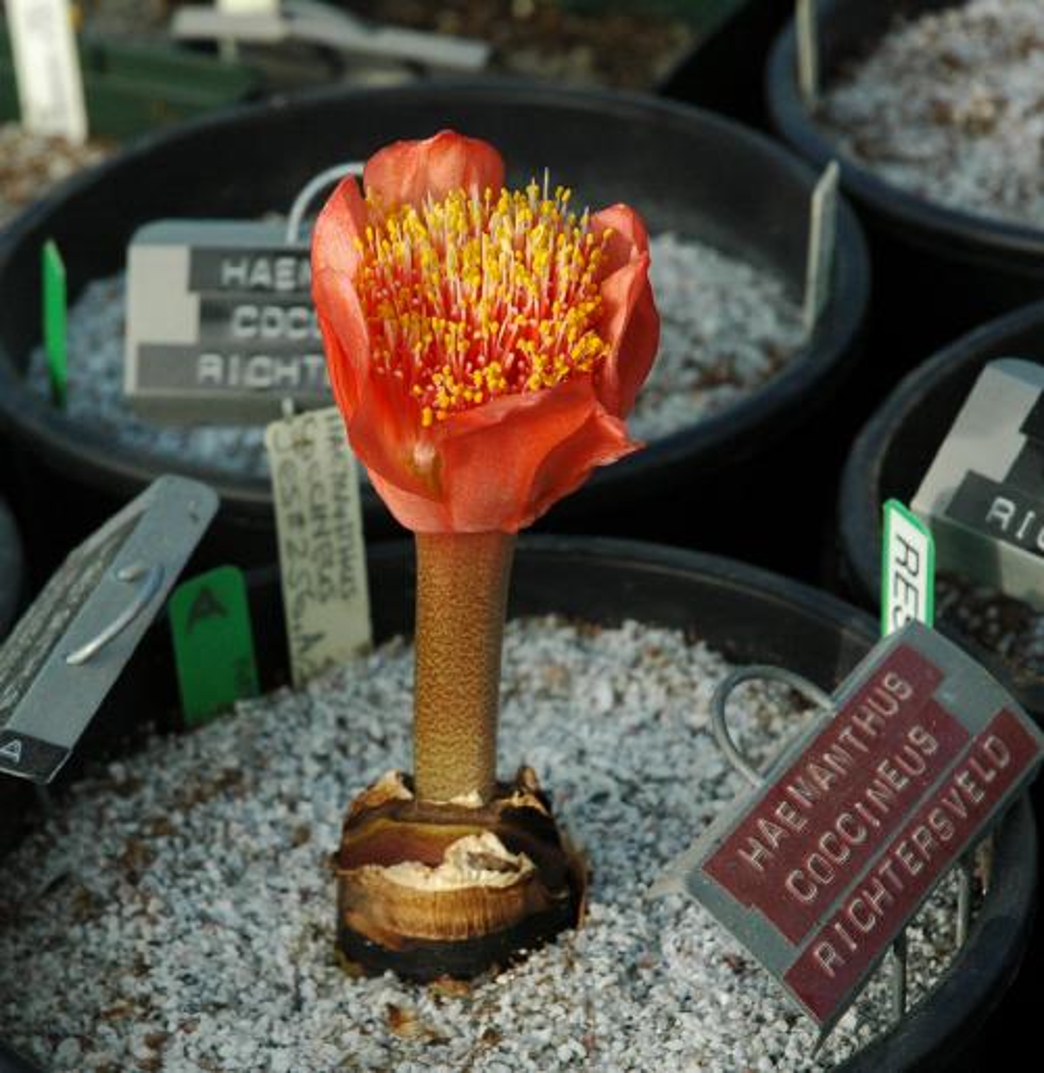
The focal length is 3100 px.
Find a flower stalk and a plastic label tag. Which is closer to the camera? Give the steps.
Flower stalk: at (468, 464), depth ~ 49.5 cm
Plastic label tag: at (320, 541), depth ~ 62.0 cm
Compare the depths: 49.5 < 62.0
Answer: flower stalk
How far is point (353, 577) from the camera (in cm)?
62.4
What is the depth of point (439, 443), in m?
0.494
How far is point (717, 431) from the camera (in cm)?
66.1
